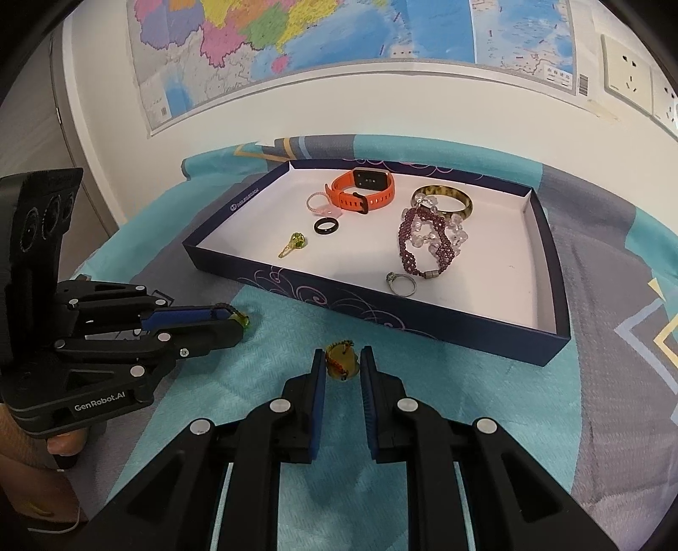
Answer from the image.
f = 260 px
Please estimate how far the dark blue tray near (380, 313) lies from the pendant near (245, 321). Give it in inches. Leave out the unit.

3.3

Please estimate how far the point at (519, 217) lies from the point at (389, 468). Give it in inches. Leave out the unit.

9.9

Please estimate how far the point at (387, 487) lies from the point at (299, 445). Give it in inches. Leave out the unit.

2.4

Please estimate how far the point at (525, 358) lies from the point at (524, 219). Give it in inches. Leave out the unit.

6.5

